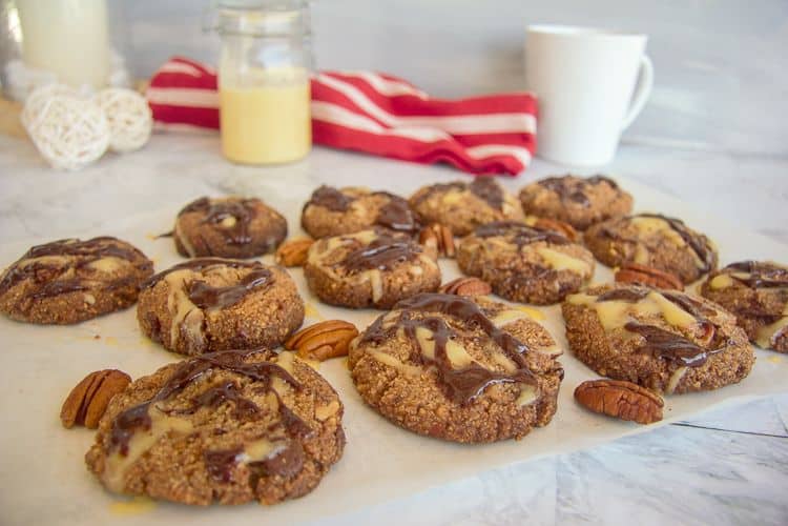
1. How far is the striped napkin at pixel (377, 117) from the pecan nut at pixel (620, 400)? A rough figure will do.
33 cm
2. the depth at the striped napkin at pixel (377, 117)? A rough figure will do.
68 cm
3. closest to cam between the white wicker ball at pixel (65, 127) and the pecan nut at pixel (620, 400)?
the pecan nut
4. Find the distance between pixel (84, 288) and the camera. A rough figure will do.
45 cm
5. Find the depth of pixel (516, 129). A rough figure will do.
65 cm
